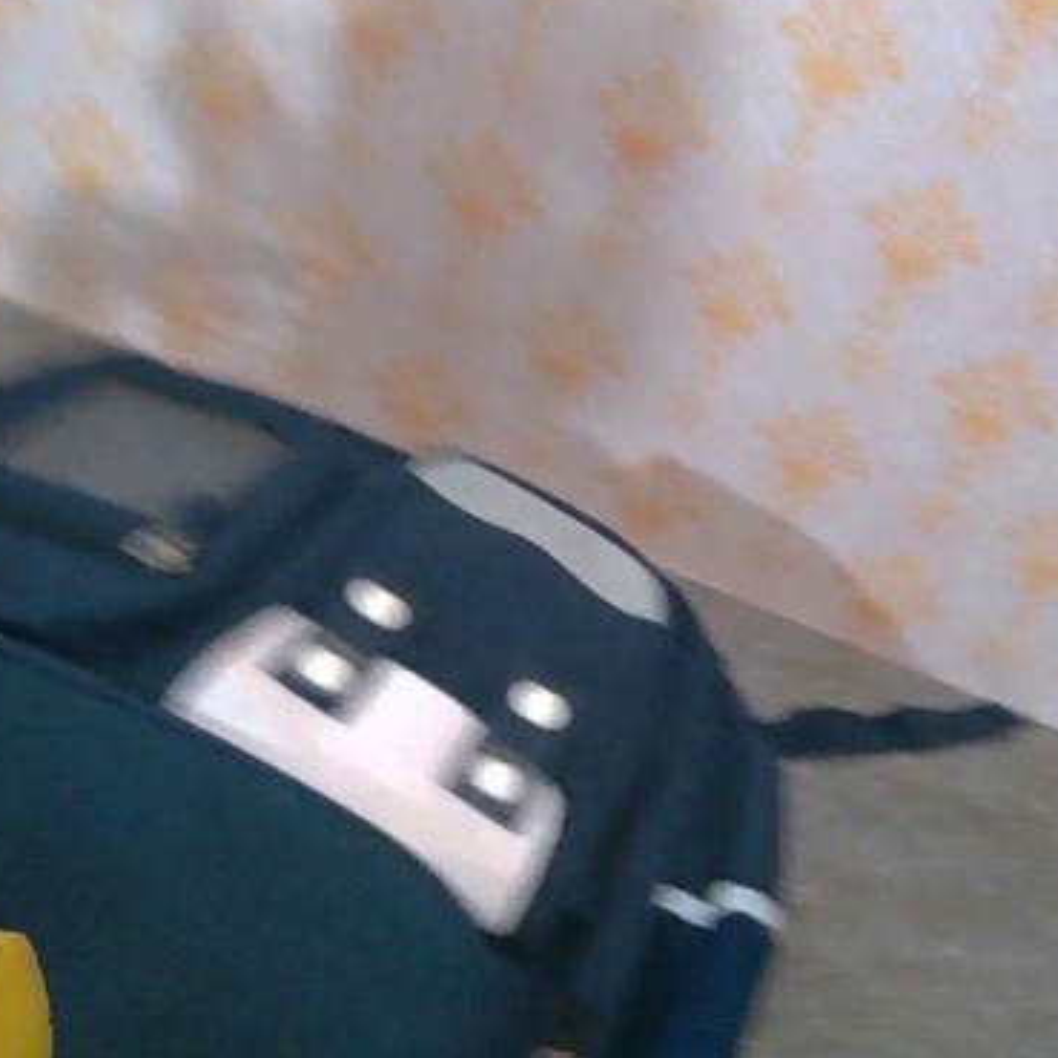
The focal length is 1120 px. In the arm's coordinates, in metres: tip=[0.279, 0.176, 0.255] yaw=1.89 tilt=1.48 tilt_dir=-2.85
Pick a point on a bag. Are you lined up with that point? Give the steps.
Bag: at (113, 838)
Spot straight below the gripper: below the picture
Error right in the picture ≈ -0.081 m
Error up in the picture ≈ 0.135 m
Picture right, in the arm's axes = (cos(yaw), sin(yaw)) = (cos(1.89), sin(1.89)) = (-0.314, 0.949)
Picture up, in the arm's axes = (-sin(yaw), cos(yaw)) = (-0.949, -0.314)
Move = error right × picture right + error up × picture up = -0.081 × (-0.314, 0.949) + 0.135 × (-0.949, -0.314) = (-0.103, -0.119) m
New position = tip + move = (0.279, 0.176) + (-0.103, -0.119) = (0.176, 0.057) m
Length of the move = √((-0.103)² + (-0.119)²) = 0.157 m
Lined up (within 0.02 m)? 0.157 ≥ 0.02, so no
